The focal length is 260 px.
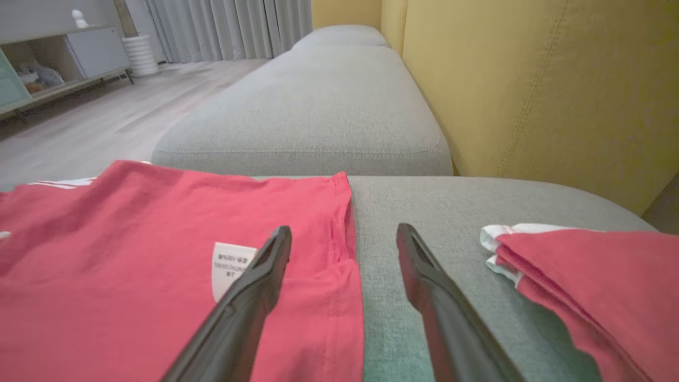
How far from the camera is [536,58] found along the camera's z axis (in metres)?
0.309

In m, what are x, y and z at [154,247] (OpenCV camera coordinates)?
(-0.137, 0.027, 0.190)

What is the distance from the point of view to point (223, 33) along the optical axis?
9.784 ft

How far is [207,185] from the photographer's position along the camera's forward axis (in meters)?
0.254

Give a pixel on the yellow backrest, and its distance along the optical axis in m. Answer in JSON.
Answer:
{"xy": [531, 95], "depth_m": 0.331}

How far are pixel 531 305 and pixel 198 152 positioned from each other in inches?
18.78

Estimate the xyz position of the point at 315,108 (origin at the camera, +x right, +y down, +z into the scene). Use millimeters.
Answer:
(-46, -193, 488)

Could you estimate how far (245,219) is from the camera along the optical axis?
21.5 centimetres

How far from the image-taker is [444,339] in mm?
65

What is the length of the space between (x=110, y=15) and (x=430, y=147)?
353.4 centimetres

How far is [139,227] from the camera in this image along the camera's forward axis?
0.206 meters

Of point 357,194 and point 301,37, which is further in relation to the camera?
point 301,37

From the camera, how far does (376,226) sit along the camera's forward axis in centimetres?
21.1

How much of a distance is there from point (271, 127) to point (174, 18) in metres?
3.674

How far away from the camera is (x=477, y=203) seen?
0.241 meters

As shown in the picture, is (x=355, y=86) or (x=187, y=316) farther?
(x=355, y=86)

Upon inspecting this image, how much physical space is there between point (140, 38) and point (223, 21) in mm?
908

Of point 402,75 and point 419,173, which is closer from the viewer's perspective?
point 419,173
